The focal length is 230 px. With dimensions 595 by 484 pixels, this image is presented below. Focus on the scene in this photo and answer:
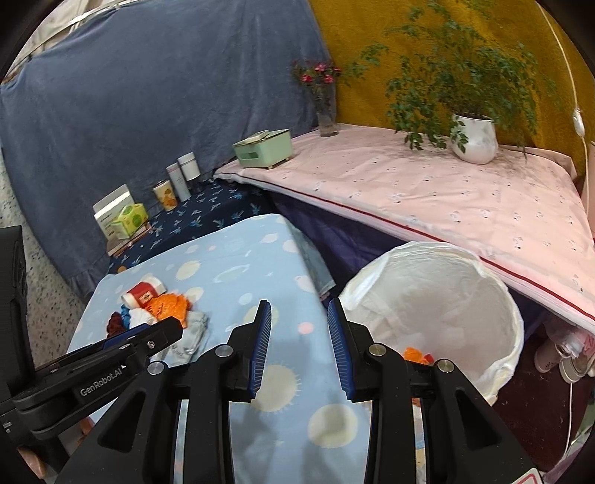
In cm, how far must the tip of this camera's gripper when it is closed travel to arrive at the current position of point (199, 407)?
8.4

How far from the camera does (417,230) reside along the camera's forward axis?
0.340 m

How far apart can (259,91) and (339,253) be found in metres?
0.905

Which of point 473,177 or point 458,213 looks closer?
point 458,213

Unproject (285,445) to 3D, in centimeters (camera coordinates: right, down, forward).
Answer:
(-1.5, 19.6, 17.0)

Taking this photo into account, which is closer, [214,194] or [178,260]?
[178,260]

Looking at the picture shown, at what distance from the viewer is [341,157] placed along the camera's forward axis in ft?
2.340

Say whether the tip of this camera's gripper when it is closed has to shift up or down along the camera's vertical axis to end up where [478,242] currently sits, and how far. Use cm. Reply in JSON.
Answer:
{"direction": "up", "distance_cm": 4.9}

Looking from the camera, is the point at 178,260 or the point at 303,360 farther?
the point at 178,260

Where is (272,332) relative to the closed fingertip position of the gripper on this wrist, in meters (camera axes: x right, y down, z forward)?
(-0.038, 0.072, 0.162)

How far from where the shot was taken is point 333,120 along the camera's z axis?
1.033 meters

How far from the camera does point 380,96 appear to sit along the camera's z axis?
851 millimetres

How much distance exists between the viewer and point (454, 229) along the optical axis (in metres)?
0.303

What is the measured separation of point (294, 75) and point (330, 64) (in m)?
0.218

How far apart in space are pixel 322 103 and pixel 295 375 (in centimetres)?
116.9

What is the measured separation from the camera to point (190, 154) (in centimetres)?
94.4

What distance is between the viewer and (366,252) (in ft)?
2.420

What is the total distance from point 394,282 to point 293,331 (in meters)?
0.178

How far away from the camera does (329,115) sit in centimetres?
101.9

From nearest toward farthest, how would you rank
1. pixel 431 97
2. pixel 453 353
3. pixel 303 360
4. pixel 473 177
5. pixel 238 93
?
pixel 303 360 < pixel 453 353 < pixel 473 177 < pixel 431 97 < pixel 238 93

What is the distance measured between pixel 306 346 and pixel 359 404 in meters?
0.098

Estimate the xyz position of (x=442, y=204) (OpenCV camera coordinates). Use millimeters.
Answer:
(268, -85, 365)

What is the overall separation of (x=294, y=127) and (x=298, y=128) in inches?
1.06

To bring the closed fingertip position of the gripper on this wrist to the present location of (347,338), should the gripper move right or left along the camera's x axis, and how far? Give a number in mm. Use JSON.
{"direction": "right", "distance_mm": 18}

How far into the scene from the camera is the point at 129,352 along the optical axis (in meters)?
0.085

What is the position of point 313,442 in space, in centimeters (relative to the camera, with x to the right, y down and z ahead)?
(1.4, 18.8, 16.8)

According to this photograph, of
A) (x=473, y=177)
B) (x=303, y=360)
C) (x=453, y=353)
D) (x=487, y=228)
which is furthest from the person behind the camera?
(x=473, y=177)
